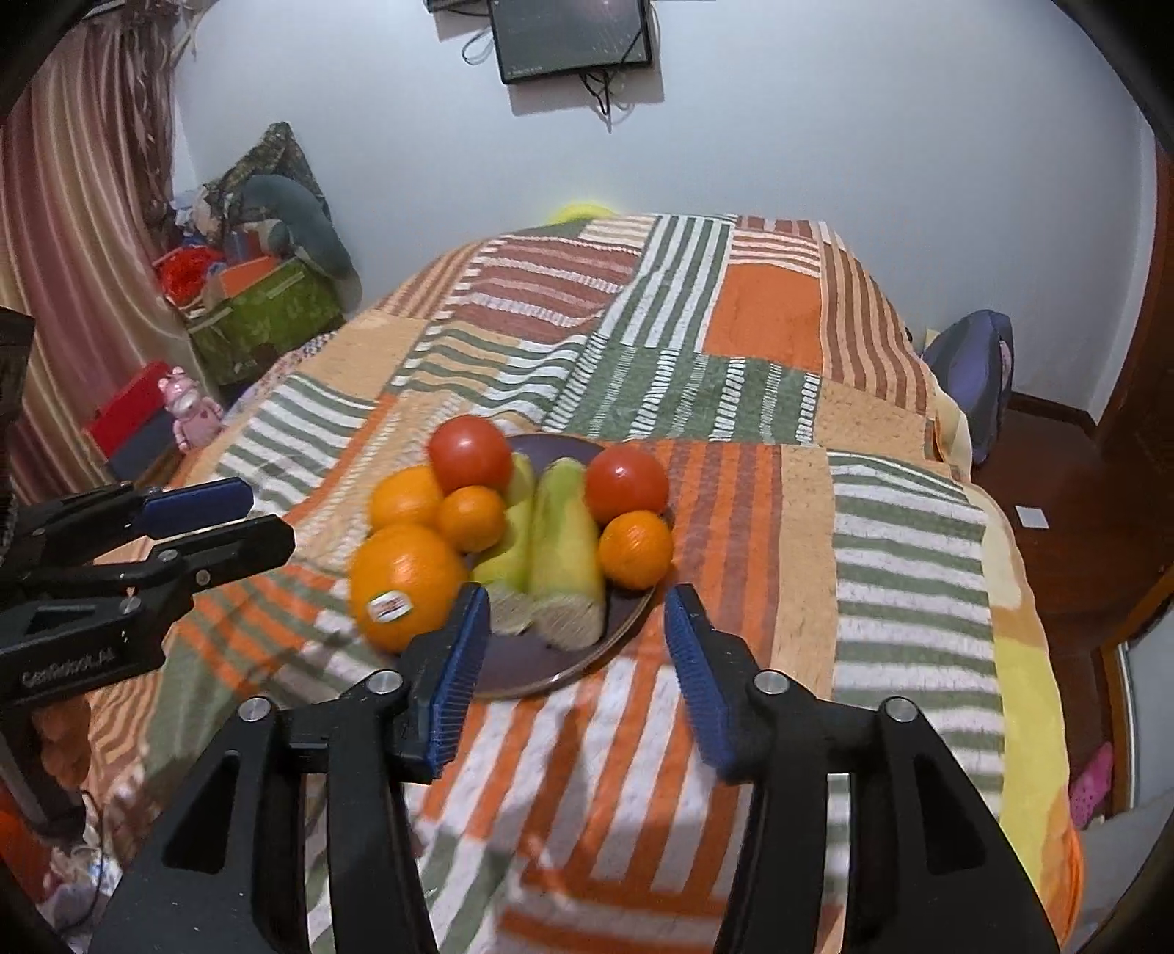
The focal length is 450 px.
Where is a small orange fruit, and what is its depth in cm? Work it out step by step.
Pixel: (637, 541)
Endpoints: (630, 512), (641, 589)
Apparent size = √((641 - 630)² + (589 - 512)²) = 78 px
Real size ≈ 3.7 cm
Distance = focal length · real size / apparent size = 450 · 3.7 / 78 = 21.3 cm
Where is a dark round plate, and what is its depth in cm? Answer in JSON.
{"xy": [523, 664], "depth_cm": 20.9}
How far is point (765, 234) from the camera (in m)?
0.494
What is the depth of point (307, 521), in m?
0.328
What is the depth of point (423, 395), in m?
0.394
